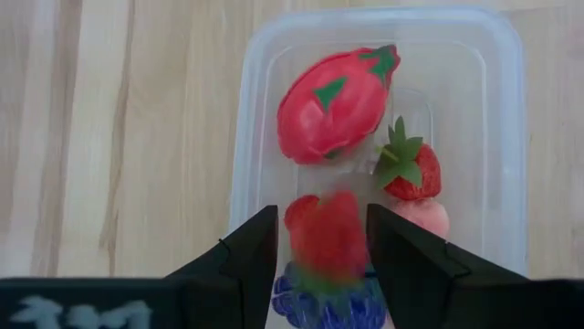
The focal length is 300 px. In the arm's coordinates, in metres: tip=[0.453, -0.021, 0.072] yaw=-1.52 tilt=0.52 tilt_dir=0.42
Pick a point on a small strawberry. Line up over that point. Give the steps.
Small strawberry: pixel (412, 172)
Going straight down, the gripper lands at: (334, 211)
Offset right in the image: about 0.041 m
Offset up in the image: about 0.019 m
Image right, in the arm's axes = (cos(yaw), sin(yaw)) = (cos(-1.52), sin(-1.52)) = (0.051, -0.999)
Image up, in the arm's axes = (-sin(yaw), cos(yaw)) = (0.999, 0.051)
Move = offset right * image right + offset up * image up = 0.041 * (0.051, -0.999) + 0.019 * (0.999, 0.051) = (0.021, -0.040) m
Target = tip + move = (0.453, -0.021) + (0.021, -0.040) = (0.474, -0.061) m
Length of the move = sqrt(0.021^2 + (-0.040)^2) = 0.045 m
Lined up before the move (within 0.02 m)? 0.045 >= 0.02, so no
